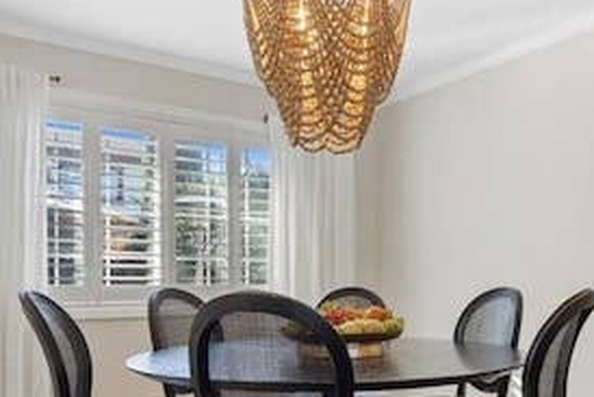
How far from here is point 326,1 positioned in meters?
2.21

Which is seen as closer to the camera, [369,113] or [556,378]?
[556,378]

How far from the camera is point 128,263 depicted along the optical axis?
400 cm

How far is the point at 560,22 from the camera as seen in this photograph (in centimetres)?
350

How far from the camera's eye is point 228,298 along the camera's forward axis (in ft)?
5.21

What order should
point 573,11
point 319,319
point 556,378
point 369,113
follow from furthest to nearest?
1. point 573,11
2. point 369,113
3. point 556,378
4. point 319,319

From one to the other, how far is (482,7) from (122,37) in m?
2.09

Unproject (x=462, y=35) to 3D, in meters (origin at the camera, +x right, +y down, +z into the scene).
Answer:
(1.00, -0.95, 3.78)

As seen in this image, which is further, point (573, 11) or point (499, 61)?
point (499, 61)

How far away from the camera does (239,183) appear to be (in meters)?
4.45

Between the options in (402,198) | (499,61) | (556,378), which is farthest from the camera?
(402,198)

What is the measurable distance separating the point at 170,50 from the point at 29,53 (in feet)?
2.55

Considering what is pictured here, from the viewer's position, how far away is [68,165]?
3936 millimetres

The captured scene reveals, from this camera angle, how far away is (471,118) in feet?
13.7

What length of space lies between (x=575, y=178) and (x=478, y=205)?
2.51 ft

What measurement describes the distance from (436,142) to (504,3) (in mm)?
1293

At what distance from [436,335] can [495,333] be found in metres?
1.61

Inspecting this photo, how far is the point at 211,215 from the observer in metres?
4.33

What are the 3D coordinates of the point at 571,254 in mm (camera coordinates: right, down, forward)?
(1564, 316, 3358)

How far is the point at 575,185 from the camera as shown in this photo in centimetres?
337

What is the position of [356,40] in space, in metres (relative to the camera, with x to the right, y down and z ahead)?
(0.22, -0.53, 2.24)

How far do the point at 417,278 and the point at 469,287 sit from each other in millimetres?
540

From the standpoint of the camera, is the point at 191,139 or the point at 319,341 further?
the point at 191,139
